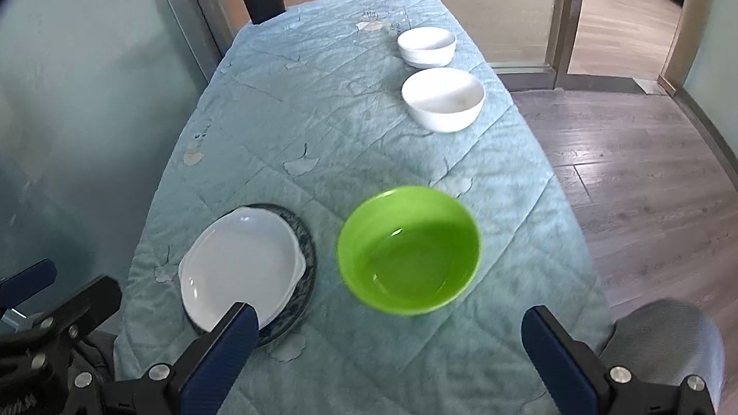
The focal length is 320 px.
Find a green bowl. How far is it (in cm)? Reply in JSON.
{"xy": [410, 245], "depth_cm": 32.3}
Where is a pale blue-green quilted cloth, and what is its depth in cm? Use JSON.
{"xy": [367, 407], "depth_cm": 24.0}
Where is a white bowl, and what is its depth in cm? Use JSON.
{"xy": [444, 99], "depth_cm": 44.6}
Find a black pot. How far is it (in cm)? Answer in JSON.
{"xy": [265, 4], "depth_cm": 76.4}
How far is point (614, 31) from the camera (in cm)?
162.4
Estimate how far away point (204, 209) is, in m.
0.395
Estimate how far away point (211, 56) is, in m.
0.890
